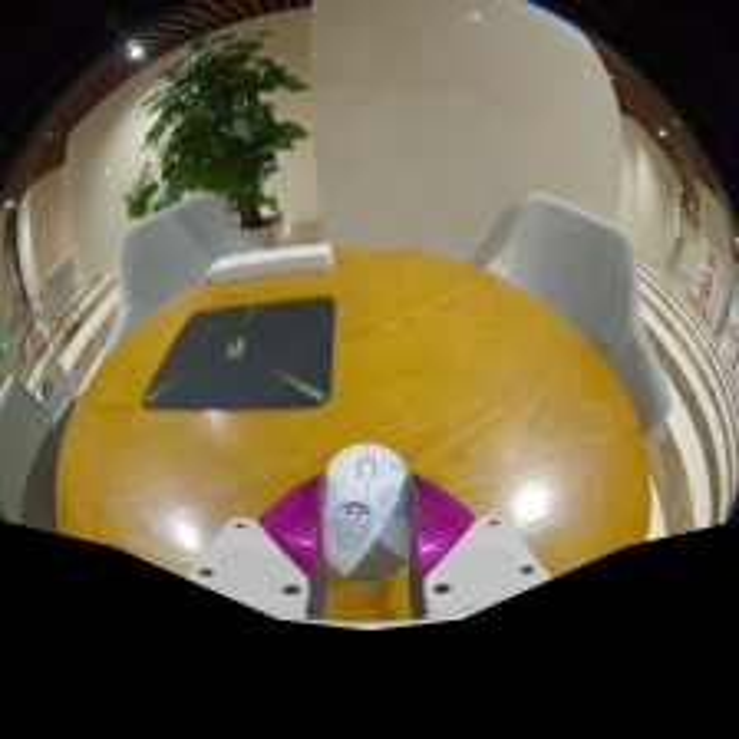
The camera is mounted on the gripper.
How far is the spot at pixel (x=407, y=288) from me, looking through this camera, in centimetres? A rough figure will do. 43 cm
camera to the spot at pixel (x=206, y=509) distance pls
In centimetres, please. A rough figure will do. 19 cm
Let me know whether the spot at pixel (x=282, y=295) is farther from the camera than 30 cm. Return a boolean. True
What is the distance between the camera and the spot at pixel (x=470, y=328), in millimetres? 356 mm
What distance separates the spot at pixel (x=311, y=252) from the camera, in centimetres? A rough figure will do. 47 cm
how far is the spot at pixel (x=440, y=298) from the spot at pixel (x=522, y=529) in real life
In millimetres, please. 326 mm
